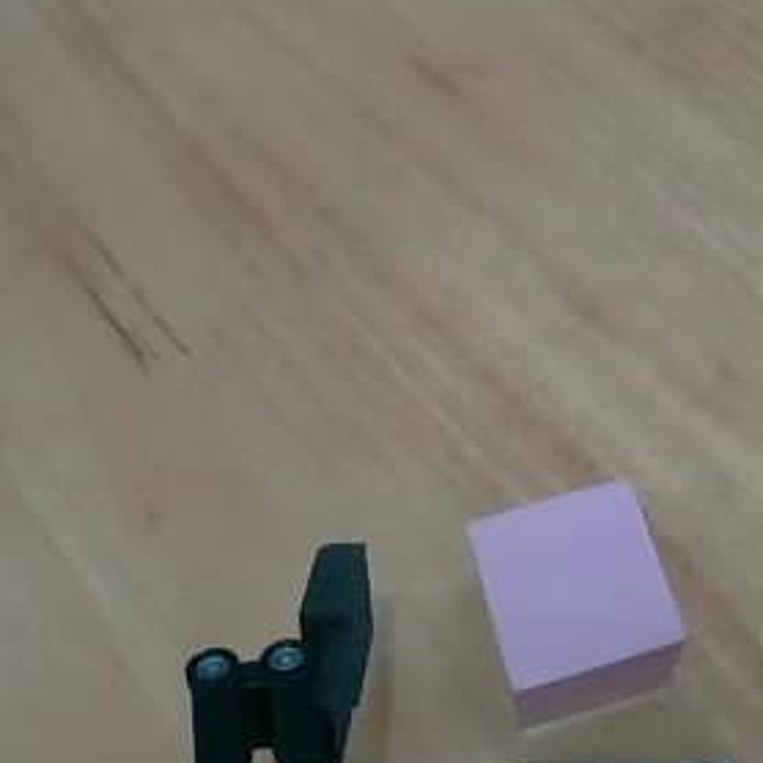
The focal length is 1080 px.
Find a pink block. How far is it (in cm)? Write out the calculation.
Location: (580, 596)
Endpoints: (551, 497), (610, 702)
Size in pixels = √((610 - 551)² + (702 - 497)²) = 213 px
Real size ≈ 3.7 cm
Distance = focal length · real size / size in pixels = 1080 · 3.7 / 213 = 18.8 cm
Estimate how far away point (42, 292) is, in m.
0.249
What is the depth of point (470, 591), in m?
0.207
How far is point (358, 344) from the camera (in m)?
0.238
